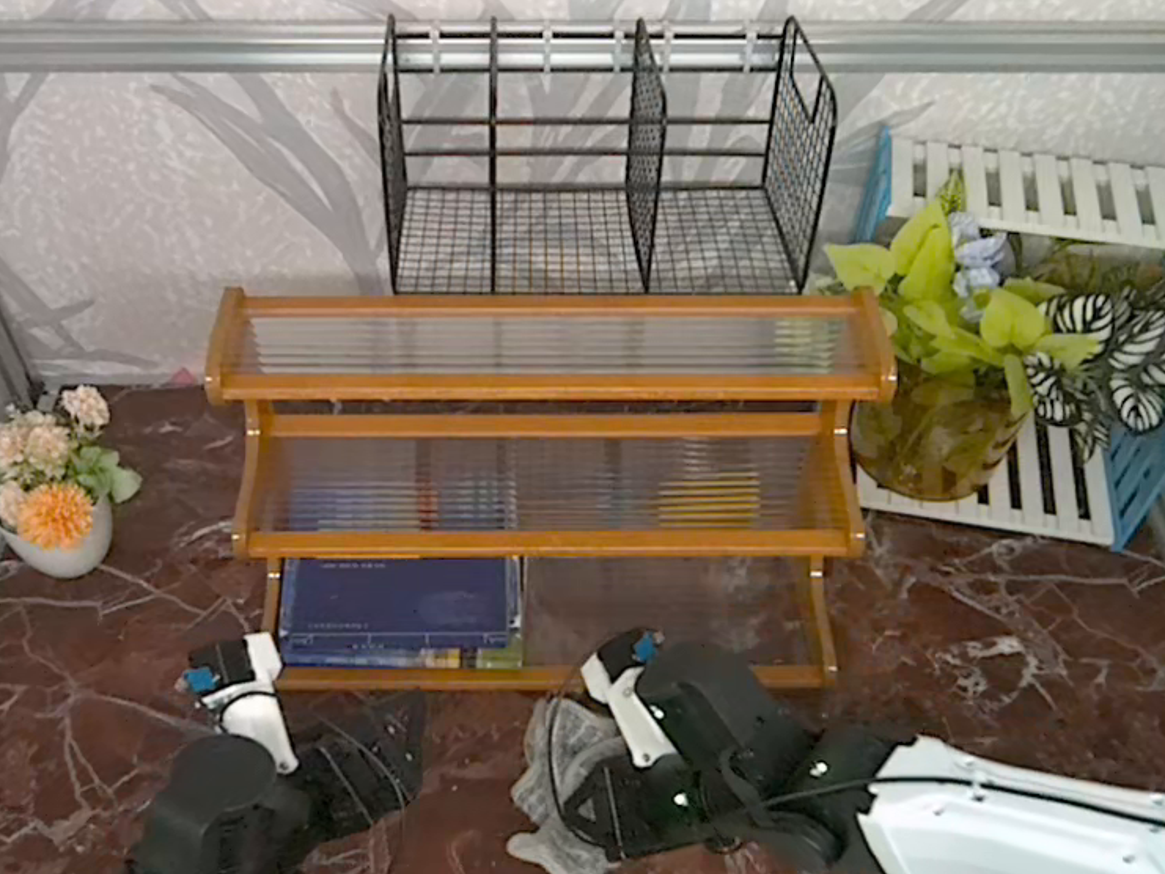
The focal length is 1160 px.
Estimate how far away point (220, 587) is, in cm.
107.3
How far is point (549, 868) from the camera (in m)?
0.793
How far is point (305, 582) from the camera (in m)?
1.013
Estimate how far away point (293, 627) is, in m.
0.992
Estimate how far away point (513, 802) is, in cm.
88.4
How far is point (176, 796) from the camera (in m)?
0.601
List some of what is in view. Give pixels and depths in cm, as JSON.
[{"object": "spotted leaf plant", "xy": [1146, 354], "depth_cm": 90.0}, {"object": "green potted plant", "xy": [962, 348], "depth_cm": 92.5}]
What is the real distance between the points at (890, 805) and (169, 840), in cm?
36.9
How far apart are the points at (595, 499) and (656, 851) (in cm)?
43.0
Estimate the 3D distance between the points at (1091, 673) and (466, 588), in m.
0.554
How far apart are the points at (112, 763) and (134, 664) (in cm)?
9.3
